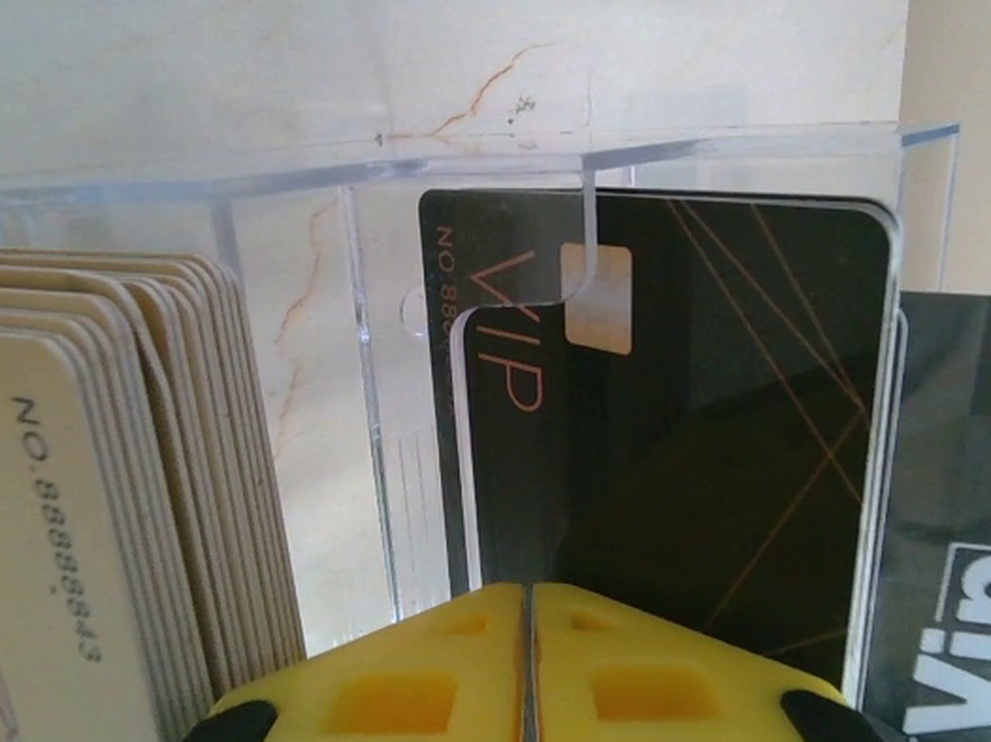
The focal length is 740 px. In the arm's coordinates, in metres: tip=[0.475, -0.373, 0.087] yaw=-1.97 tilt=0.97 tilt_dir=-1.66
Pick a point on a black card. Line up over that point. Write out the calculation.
Black card: pixel (679, 475)
Where the gripper would land: (232, 503)
Offset right in the image ~ 0.001 m
Offset up in the image ~ 0.023 m
Image right, in the arm's axes = (cos(yaw), sin(yaw)) = (cos(-1.97), sin(-1.97)) = (-0.389, -0.921)
Image up, in the arm's axes = (-sin(yaw), cos(yaw)) = (0.921, -0.389)
Move = offset right * image right + offset up * image up = 0.001 * (-0.389, -0.921) + 0.023 * (0.921, -0.389) = (0.021, -0.010) m
Goal = tip + move = (0.475, -0.373) + (0.021, -0.010) = (0.496, -0.383) m
Distance to move = sqrt(0.021**2 + (-0.010)**2) = 0.023 m
Lined up to begin with (within 0.02 m)? 0.023 >= 0.02, so no
